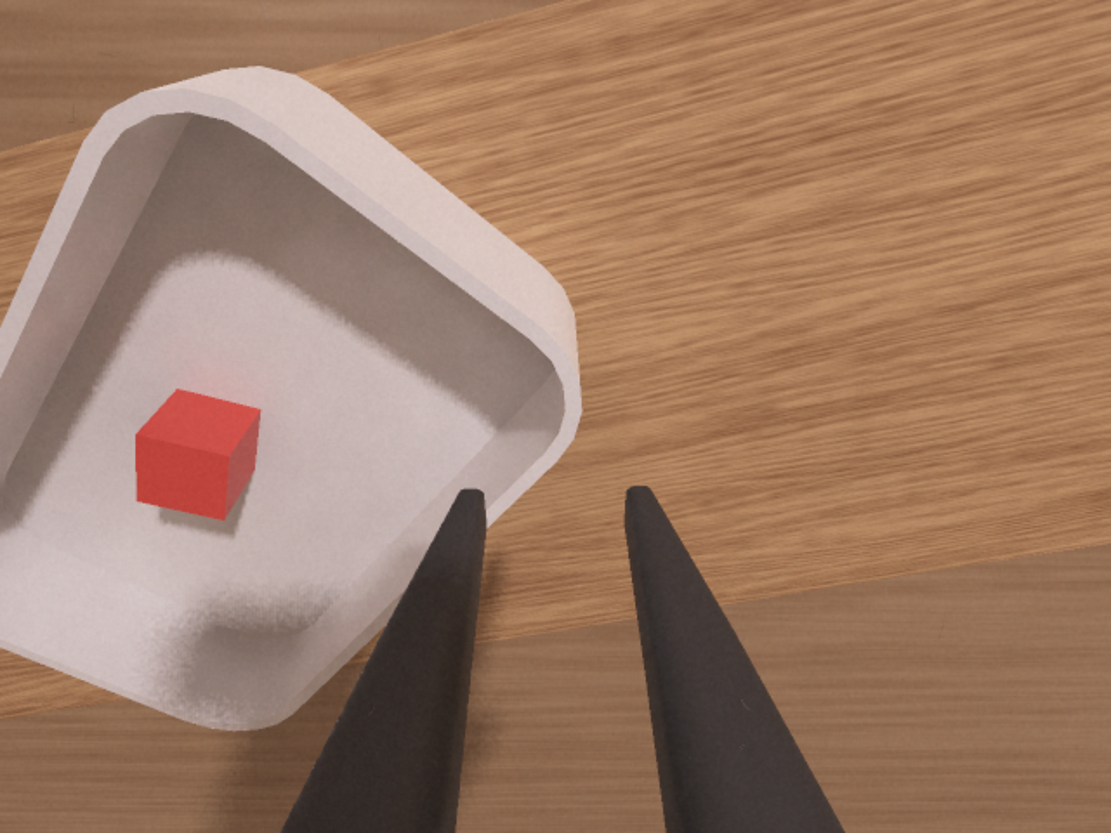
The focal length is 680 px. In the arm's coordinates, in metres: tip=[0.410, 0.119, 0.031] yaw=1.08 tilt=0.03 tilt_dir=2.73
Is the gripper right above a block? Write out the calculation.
Block: pixel (197, 453)
Going straight down, the gripper lands at: (553, 353)
Error right in the picture ≈ -0.100 m
Error up in the picture ≈ -0.017 m
Picture right, in the arm's axes = (cos(yaw), sin(yaw)) = (cos(1.08), sin(1.08)) = (0.471, 0.882)
Picture up, in the arm's axes = (-sin(yaw), cos(yaw)) = (-0.882, 0.471)
Move = error right × picture right + error up × picture up = -0.100 × (0.471, 0.882) + (-0.017) × (-0.882, 0.471) = (-0.032, -0.096) m
New position = tip + move = (0.410, 0.119) + (-0.032, -0.096) = (0.378, 0.023) m
Length of the move = √((-0.032)² + (-0.096)²) = 0.101 m
Lined up (within 0.02 m)? 0.101 ≥ 0.02, so no
